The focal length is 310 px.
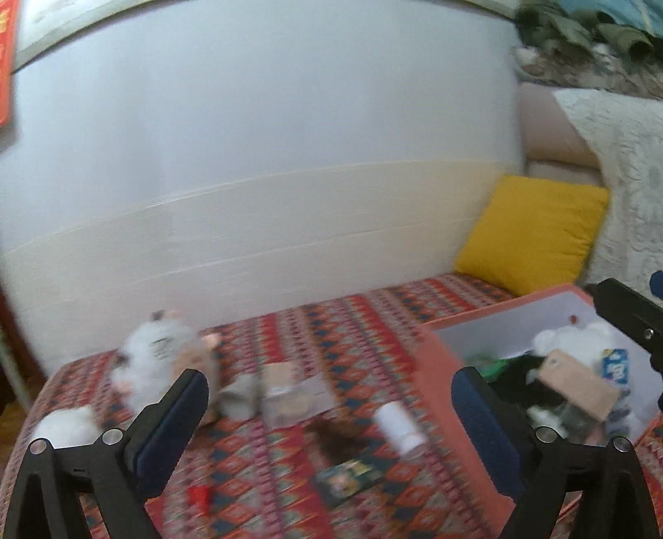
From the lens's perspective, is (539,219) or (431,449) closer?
(431,449)

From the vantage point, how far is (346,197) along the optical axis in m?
0.682

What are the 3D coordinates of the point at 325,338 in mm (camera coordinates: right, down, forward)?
(-13, 107, 579)

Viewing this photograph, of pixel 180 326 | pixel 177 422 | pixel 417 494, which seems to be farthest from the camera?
pixel 180 326

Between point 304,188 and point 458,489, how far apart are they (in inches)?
24.21

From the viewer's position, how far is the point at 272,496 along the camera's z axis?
0.297 metres

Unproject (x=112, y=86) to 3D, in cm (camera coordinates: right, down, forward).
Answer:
(-47.4, -42.1, 43.8)

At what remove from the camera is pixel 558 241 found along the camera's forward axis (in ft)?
1.835

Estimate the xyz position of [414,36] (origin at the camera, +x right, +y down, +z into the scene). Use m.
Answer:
(0.204, -0.607, 0.567)

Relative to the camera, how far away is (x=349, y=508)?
0.279 meters

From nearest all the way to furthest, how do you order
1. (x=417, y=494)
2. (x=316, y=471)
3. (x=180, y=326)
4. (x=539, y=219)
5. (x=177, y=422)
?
(x=177, y=422)
(x=417, y=494)
(x=316, y=471)
(x=180, y=326)
(x=539, y=219)

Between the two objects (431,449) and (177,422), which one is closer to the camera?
(177,422)

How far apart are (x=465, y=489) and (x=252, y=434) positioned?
29.2 centimetres

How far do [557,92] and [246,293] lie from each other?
3.068ft

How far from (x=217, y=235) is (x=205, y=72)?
14.23 inches

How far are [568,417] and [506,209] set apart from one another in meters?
0.595

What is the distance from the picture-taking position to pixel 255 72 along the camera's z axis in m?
0.526

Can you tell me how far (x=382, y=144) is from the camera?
0.659m

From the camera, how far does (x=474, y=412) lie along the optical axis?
79mm

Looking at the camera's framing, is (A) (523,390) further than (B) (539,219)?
No

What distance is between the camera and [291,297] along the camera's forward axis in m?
0.729

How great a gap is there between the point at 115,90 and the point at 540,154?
108.4 cm

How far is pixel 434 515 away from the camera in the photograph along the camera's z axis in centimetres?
25.5
